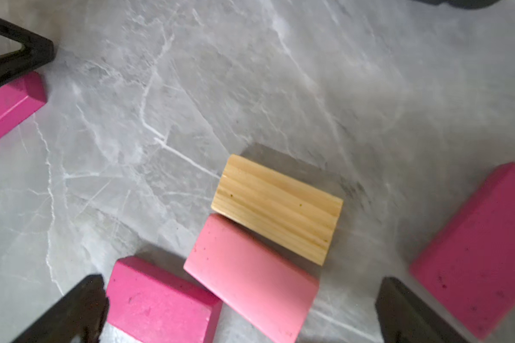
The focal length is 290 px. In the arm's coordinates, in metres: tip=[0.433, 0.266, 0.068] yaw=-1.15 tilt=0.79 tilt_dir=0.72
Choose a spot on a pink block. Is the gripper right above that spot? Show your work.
Pink block: at (251, 281)
Going straight down, the gripper lands at: (270, 271)
Gap right in the image ~ -0.010 m
Gap up in the image ~ -0.004 m
Image right, in the arm's axes = (cos(yaw), sin(yaw)) = (cos(-1.15), sin(-1.15)) = (0.408, -0.913)
Image up, in the arm's axes = (-sin(yaw), cos(yaw)) = (0.913, 0.408)
Move = gap right * image right + gap up * image up = -0.010 * (0.408, -0.913) + (-0.004) * (0.913, 0.408) = (-0.008, 0.007) m
Goal = tip + move = (0.433, 0.266) + (-0.008, 0.007) = (0.425, 0.273) m
Distance to move = sqrt((-0.008)**2 + 0.007**2) = 0.011 m
Lined up (within 0.02 m)? 0.011 < 0.02, so yes
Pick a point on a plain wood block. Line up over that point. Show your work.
Plain wood block: at (277, 207)
Going straight down, the gripper lands at: (270, 271)
Gap right in the image ~ 0.005 m
Gap up in the image ~ 0.028 m
Image right, in the arm's axes = (cos(yaw), sin(yaw)) = (cos(-1.15), sin(-1.15)) = (0.408, -0.913)
Image up, in the arm's axes = (-sin(yaw), cos(yaw)) = (0.913, 0.408)
Move = gap right * image right + gap up * image up = 0.005 * (0.408, -0.913) + 0.028 * (0.913, 0.408) = (0.028, 0.007) m
Goal = tip + move = (0.433, 0.266) + (0.028, 0.007) = (0.461, 0.273) m
Distance to move = sqrt(0.028**2 + 0.007**2) = 0.029 m
Lined up already (within 0.02 m)? 0.029 >= 0.02, so no
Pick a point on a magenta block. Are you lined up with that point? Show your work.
Magenta block: at (162, 312)
Going straight down, the gripper lands at: (270, 271)
Gap right in the image ~ -0.056 m
Gap up in the image ~ -0.021 m
Image right, in the arm's axes = (cos(yaw), sin(yaw)) = (cos(-1.15), sin(-1.15)) = (0.408, -0.913)
Image up, in the arm's axes = (-sin(yaw), cos(yaw)) = (0.913, 0.408)
Move = gap right * image right + gap up * image up = -0.056 * (0.408, -0.913) + (-0.021) * (0.913, 0.408) = (-0.042, 0.043) m
Goal = tip + move = (0.433, 0.266) + (-0.042, 0.043) = (0.391, 0.309) m
Distance to move = sqrt((-0.042)**2 + 0.043**2) = 0.060 m
Lined up (within 0.02 m)? 0.060 >= 0.02, so no
